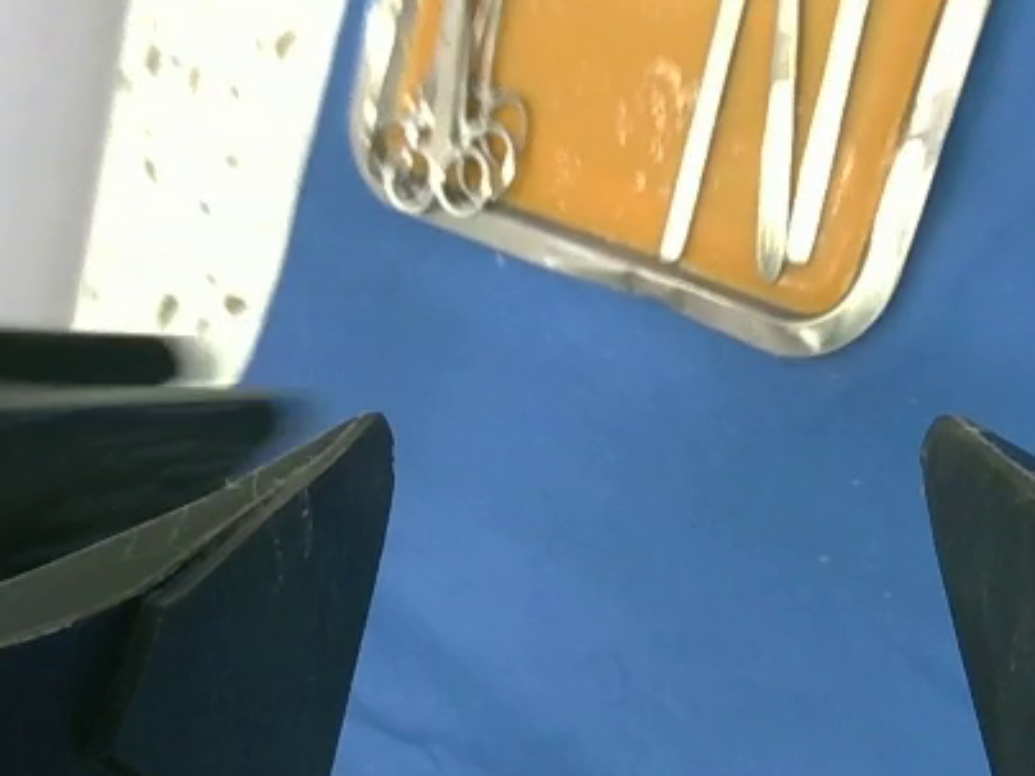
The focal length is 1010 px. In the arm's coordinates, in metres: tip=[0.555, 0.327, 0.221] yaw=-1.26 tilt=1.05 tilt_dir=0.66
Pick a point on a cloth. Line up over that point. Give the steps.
Cloth: pixel (659, 685)
Where the gripper would land: (975, 415)
Error right in the picture ≈ -0.117 m
Error up in the picture ≈ -0.099 m
Picture right, in the arm's axes = (cos(yaw), sin(yaw)) = (cos(-1.26), sin(-1.26)) = (0.306, -0.952)
Picture up, in the arm's axes = (-sin(yaw), cos(yaw)) = (0.952, 0.306)
Move = error right × picture right + error up × picture up = -0.117 × (0.306, -0.952) + (-0.099) × (0.952, 0.306) = (-0.130, 0.081) m
New position = tip + move = (0.555, 0.327) + (-0.130, 0.081) = (0.425, 0.408) m
Distance to move = √((-0.130)² + 0.081²) = 0.153 m
Lined up already (within 0.02 m)? 0.153 ≥ 0.02, so no
